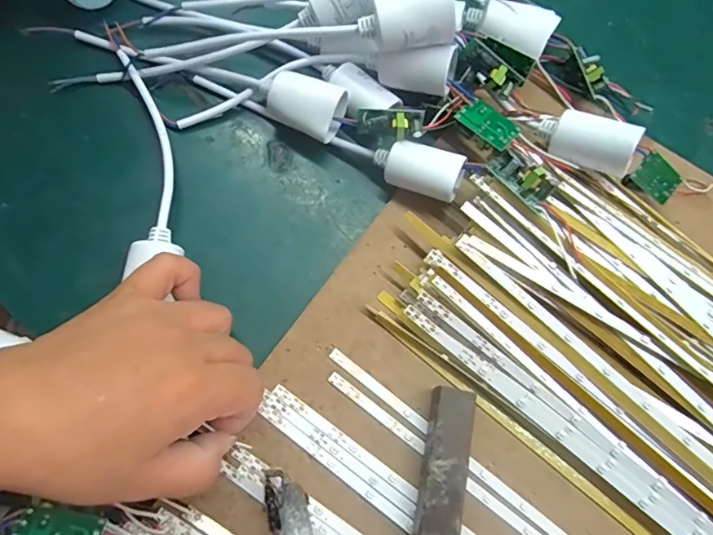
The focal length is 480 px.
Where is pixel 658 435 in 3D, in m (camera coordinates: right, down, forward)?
(0.155, 0.087, 0.247)

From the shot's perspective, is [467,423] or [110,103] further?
[110,103]

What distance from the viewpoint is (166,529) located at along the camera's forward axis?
0.23 metres

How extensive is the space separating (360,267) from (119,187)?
6.10 inches

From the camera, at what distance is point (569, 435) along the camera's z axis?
25.1 cm

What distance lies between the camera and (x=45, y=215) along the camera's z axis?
11.30 inches

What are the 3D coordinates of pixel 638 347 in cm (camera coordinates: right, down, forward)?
(14.7, 4.2, 25.0)

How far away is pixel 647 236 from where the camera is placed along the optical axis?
26.9 centimetres

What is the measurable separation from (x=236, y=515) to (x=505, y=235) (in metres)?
0.20

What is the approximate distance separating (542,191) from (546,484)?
156 mm

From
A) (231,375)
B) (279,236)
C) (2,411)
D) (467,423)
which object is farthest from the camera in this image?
(279,236)

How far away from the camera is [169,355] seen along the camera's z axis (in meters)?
0.21

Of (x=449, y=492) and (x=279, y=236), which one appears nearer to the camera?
(x=449, y=492)

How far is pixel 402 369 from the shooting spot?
10.58 inches

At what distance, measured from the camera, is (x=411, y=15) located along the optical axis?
259 millimetres

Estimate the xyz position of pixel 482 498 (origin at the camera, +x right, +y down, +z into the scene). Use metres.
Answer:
(0.065, 0.120, 0.249)

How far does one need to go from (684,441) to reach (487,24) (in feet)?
0.85

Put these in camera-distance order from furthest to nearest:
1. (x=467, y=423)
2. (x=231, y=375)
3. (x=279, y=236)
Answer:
(x=279, y=236) > (x=467, y=423) > (x=231, y=375)

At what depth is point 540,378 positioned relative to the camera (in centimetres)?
25.4

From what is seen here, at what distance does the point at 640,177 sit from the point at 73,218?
0.34 metres

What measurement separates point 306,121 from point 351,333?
0.13 meters

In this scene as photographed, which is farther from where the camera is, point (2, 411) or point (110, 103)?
point (110, 103)

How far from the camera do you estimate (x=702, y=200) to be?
1.021 feet
